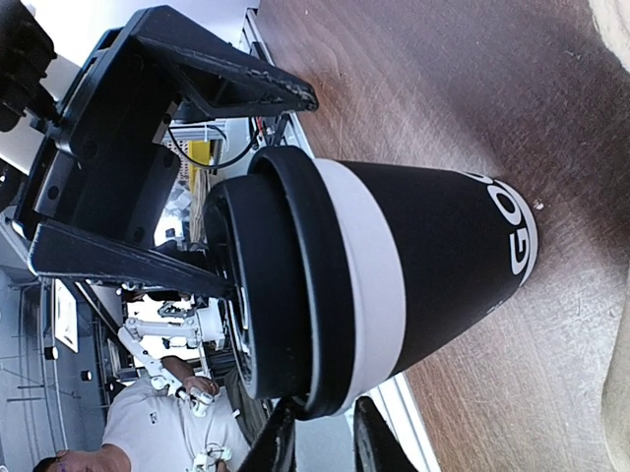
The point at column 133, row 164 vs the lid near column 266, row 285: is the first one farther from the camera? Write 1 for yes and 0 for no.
1
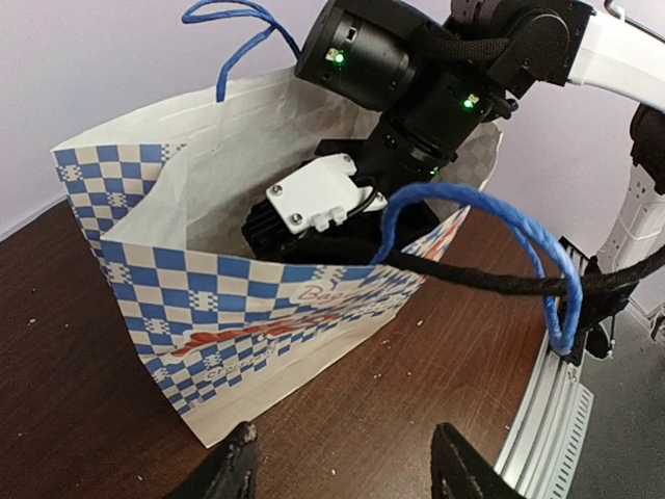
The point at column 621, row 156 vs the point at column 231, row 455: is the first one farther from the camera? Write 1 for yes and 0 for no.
1
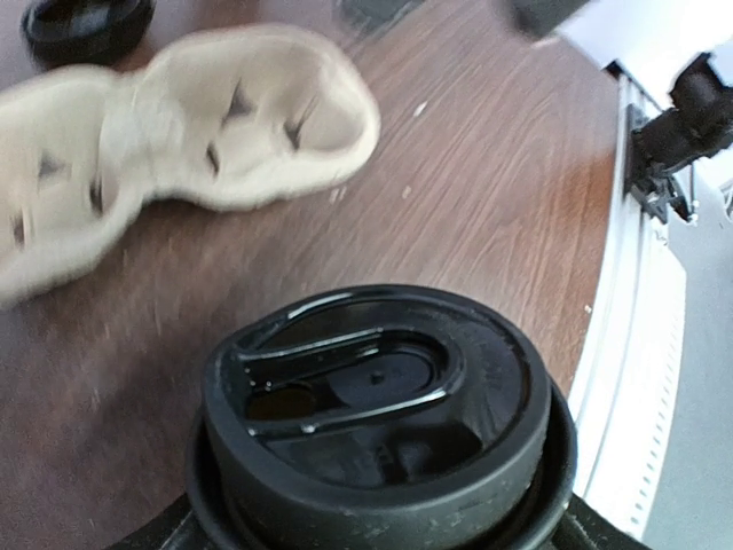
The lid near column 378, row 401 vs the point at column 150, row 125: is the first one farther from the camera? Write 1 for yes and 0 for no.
0
